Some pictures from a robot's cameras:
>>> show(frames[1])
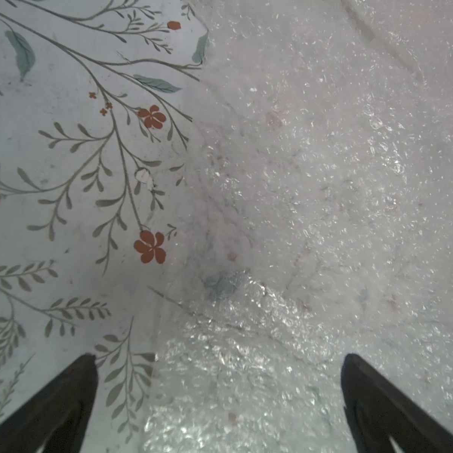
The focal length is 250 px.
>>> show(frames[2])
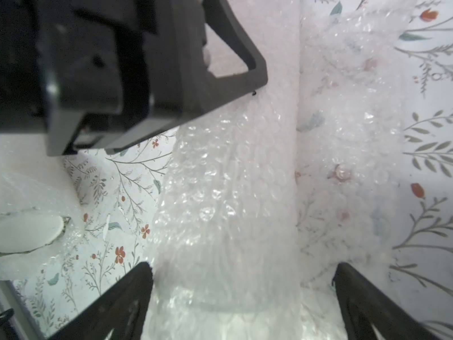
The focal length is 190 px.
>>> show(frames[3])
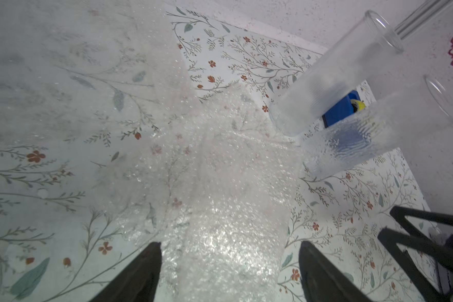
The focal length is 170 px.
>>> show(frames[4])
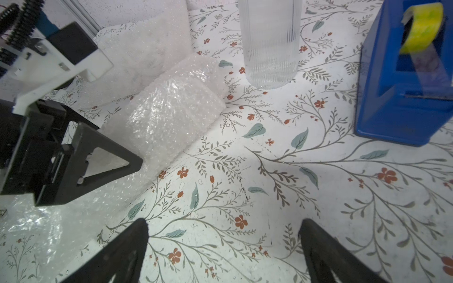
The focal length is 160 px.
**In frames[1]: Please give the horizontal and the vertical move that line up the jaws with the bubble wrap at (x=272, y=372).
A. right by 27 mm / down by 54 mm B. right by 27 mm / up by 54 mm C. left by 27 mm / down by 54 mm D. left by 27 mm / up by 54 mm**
A. right by 27 mm / down by 54 mm

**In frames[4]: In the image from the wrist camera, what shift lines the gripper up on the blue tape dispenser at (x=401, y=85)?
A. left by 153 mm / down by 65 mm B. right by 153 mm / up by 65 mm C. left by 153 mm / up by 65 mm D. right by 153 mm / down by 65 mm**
B. right by 153 mm / up by 65 mm

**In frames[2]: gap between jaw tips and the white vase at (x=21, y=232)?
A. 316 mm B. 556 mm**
A. 316 mm

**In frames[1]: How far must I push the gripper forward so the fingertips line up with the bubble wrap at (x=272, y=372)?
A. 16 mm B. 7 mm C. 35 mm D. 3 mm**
C. 35 mm

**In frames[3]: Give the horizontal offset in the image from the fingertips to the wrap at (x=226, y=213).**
left by 13 mm

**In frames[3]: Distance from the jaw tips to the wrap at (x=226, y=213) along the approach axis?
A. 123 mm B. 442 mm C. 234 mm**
A. 123 mm

